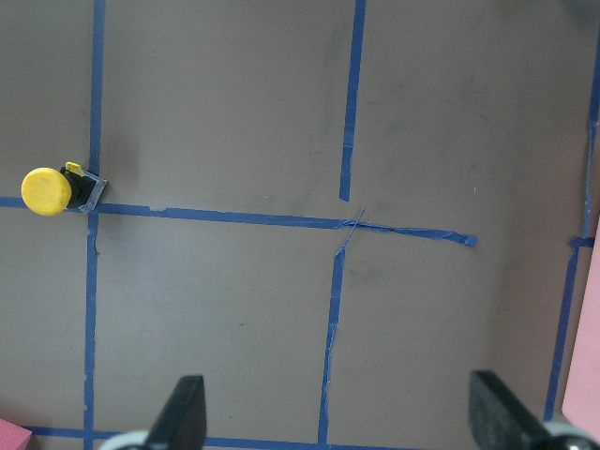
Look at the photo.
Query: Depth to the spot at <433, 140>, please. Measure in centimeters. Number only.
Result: 41.8
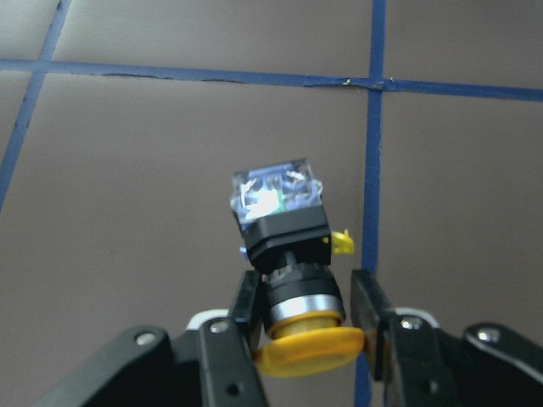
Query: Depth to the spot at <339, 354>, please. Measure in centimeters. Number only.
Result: 12.3
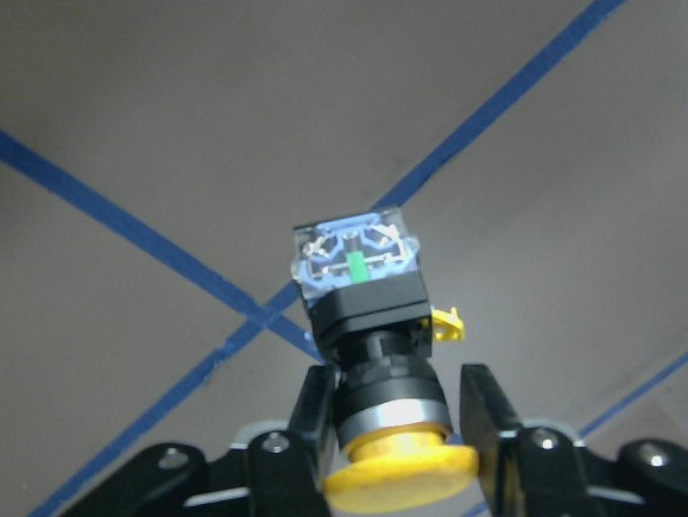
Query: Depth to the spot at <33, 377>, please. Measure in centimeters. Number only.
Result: 24.4
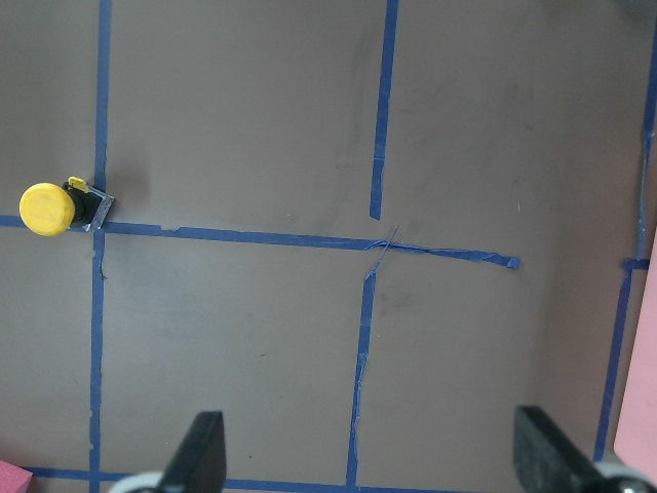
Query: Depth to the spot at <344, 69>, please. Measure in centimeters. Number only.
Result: 40.7
